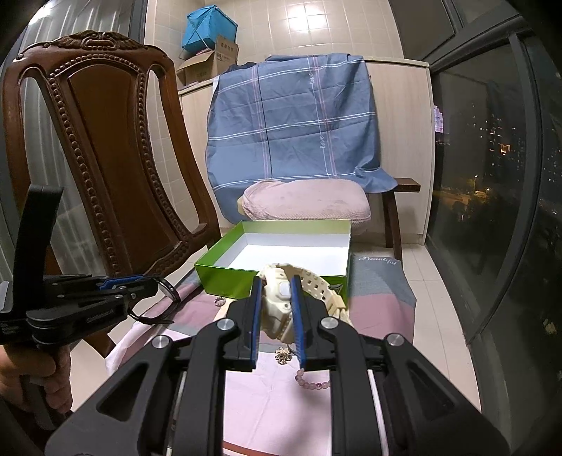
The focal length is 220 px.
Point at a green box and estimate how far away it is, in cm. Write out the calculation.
Position in the image: (319, 244)
Edges: (201, 257), (349, 260)
Apparent size = sqrt((349 - 201)**2 + (260 - 257)**2) = 148 px
Actual size ~ 30.6 cm
Distance from the camera = focal length * actual size / apparent size = 220 * 30.6 / 148 = 45.5 cm
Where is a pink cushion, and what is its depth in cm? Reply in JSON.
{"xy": [315, 198], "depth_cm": 61.6}
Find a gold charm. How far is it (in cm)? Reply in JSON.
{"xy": [283, 355], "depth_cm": 26.0}
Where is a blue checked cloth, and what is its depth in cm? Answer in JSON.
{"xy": [287, 118], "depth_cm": 105.0}
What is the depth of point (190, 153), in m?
0.456
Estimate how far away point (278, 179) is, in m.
1.089
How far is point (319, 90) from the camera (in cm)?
94.8
